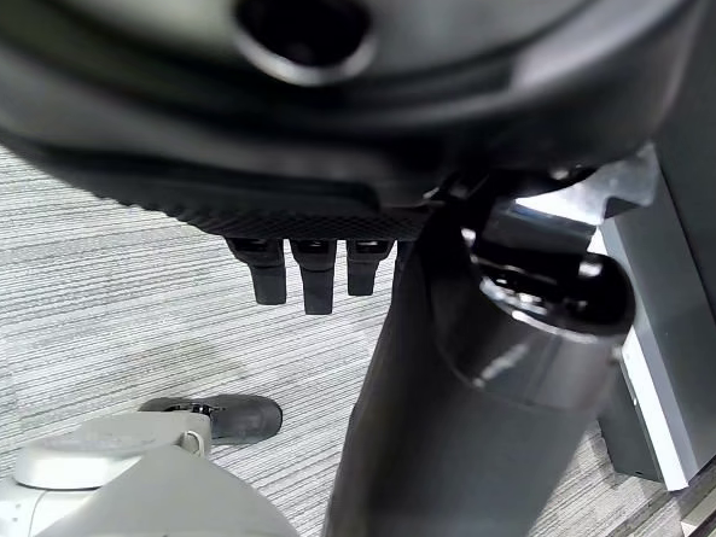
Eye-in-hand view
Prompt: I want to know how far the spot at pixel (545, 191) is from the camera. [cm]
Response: 6.7 cm

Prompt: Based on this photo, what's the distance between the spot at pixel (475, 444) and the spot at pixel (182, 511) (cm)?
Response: 12.5 cm

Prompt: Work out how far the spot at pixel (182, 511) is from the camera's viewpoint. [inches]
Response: 5.5 in

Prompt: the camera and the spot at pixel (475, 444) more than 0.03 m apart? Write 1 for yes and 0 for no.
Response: 1

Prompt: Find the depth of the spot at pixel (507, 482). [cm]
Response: 7.8 cm

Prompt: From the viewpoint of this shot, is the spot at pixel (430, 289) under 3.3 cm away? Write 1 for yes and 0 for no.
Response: 0

